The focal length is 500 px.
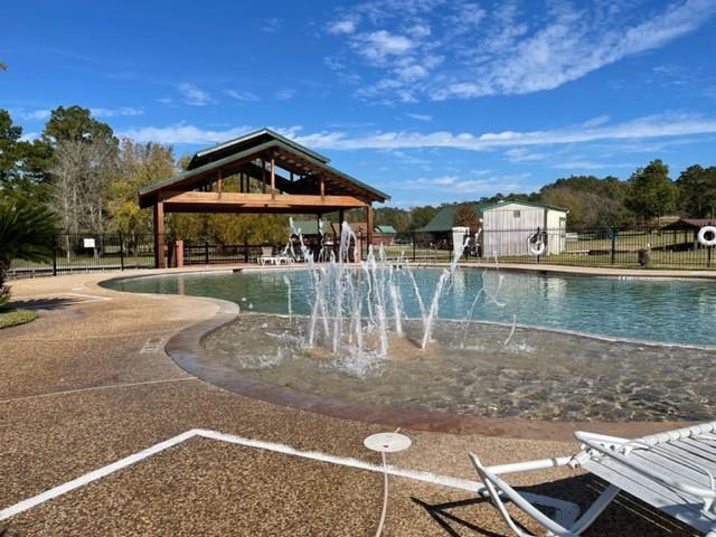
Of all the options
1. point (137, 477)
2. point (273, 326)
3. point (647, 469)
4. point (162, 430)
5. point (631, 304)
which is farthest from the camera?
point (631, 304)

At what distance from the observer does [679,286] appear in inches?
568

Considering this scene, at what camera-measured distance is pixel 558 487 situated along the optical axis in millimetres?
2652

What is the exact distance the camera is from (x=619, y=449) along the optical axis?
2223 mm

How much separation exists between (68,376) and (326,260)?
847 inches

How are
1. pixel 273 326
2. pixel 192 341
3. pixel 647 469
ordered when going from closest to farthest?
1. pixel 647 469
2. pixel 192 341
3. pixel 273 326

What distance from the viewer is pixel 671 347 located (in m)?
6.47

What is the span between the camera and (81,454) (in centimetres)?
308

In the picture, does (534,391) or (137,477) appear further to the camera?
(534,391)

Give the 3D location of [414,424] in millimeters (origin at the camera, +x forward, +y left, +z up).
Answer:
(3498, -394, -1089)

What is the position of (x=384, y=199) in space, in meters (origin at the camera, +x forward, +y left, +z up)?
(25.34, -1.33, 3.48)

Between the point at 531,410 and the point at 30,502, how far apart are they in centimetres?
369

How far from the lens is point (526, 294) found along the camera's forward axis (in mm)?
13062

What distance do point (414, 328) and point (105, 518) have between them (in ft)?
20.5

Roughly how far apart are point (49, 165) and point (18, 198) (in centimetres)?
4204

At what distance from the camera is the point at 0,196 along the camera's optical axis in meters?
8.66

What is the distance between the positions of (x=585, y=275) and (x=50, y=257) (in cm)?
1561

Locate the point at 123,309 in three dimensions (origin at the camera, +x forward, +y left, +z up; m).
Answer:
(9.60, 4.49, -0.78)

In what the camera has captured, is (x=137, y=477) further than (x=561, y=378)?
No

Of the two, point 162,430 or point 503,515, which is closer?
point 503,515

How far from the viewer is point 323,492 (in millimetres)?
2572

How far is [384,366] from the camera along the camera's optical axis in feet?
19.3

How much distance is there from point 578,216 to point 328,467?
68334 millimetres
